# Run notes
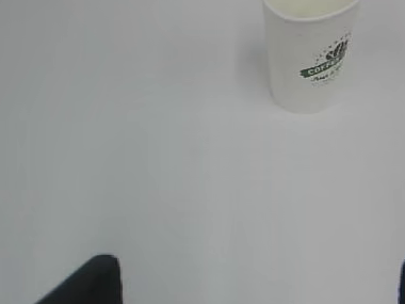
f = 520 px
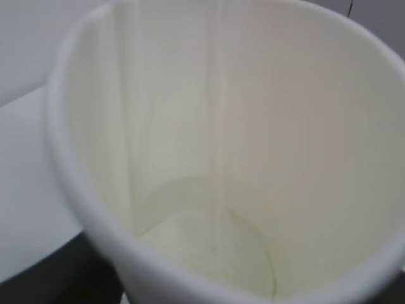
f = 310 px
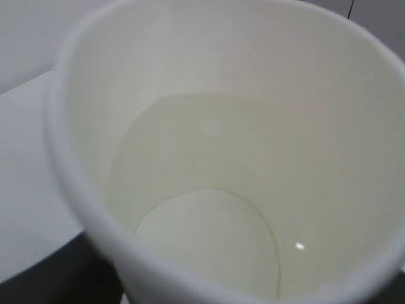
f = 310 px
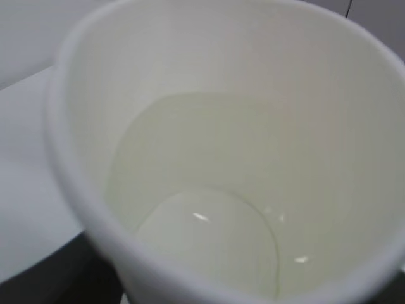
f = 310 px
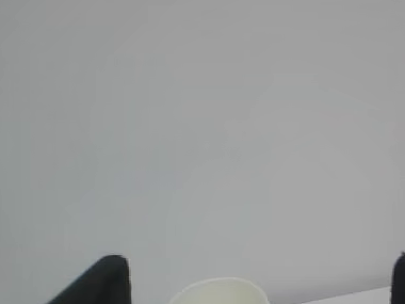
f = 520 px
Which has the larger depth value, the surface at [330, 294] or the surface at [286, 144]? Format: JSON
{"estimate": "surface at [330, 294]"}

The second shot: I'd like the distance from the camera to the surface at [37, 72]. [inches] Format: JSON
{"estimate_in": 18.7}

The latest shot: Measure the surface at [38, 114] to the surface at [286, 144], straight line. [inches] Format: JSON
{"estimate_in": 8.6}

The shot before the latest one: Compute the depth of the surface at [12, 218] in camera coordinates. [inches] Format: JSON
{"estimate_in": 10.8}

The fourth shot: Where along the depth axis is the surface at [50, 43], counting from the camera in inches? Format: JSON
{"estimate_in": 18.8}

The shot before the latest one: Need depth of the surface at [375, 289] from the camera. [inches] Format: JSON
{"estimate_in": 2.5}

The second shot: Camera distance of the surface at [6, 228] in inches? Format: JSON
{"estimate_in": 11.0}

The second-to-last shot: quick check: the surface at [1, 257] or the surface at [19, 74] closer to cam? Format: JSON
{"estimate": "surface at [1, 257]"}

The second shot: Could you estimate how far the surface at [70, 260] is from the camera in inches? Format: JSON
{"estimate_in": 3.1}

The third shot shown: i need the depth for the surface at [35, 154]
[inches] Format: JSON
{"estimate_in": 13.6}

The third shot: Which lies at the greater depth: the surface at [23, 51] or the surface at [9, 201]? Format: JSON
{"estimate": "surface at [23, 51]"}

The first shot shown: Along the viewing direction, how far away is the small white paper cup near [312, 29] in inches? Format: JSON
{"estimate_in": 14.7}

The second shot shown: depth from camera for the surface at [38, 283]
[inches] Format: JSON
{"estimate_in": 2.7}

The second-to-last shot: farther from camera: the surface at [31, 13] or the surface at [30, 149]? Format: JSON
{"estimate": "surface at [31, 13]"}

